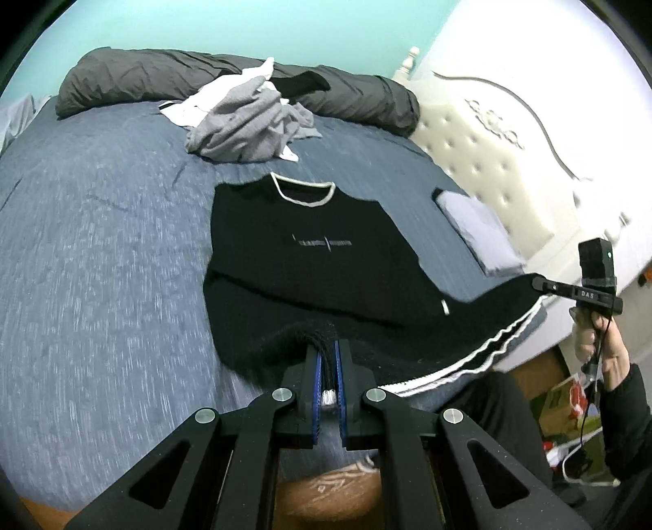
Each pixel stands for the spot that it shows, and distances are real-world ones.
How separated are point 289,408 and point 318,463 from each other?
246 millimetres

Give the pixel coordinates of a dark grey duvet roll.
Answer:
(134, 77)

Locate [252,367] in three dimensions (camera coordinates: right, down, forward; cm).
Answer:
(-8.8, 11.0, 27.4)

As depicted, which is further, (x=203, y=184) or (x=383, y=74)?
(x=383, y=74)

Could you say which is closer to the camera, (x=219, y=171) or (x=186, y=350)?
(x=186, y=350)

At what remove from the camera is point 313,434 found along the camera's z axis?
6.4cm

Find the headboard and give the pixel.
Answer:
(489, 146)

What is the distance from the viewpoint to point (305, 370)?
99 millimetres

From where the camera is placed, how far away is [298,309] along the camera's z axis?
1.168 feet

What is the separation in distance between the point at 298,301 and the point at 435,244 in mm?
460

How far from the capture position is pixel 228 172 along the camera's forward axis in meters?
0.506

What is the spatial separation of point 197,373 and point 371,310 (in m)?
0.282

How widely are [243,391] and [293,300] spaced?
0.149 metres

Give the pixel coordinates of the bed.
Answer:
[102, 252]

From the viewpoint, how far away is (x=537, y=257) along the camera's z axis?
2.352ft

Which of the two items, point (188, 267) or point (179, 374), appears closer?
point (179, 374)

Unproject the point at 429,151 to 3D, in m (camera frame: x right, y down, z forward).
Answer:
(0.524, -0.631, 1.078)

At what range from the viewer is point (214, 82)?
0.601 m

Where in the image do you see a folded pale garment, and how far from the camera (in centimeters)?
(476,228), 69.2 centimeters

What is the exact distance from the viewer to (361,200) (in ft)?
2.011

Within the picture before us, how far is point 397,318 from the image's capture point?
1.347 feet
